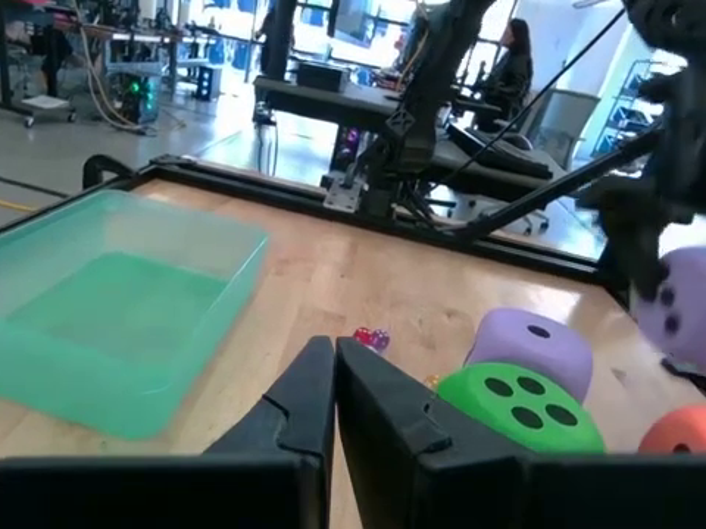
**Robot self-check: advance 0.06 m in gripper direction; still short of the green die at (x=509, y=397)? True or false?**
true

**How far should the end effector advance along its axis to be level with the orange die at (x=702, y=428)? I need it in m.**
0.146

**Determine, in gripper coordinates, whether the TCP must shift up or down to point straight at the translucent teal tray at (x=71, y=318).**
down

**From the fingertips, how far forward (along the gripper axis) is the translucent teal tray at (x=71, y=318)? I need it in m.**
0.265

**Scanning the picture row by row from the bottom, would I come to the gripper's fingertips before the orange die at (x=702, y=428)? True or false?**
false

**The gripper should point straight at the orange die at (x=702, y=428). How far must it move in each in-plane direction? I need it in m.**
right: 0.246, down: 0.137

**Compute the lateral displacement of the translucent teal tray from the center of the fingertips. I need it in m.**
left: 0.195

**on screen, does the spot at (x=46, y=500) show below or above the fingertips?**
below

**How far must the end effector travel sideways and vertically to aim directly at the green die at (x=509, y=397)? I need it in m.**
right: 0.119, down: 0.110

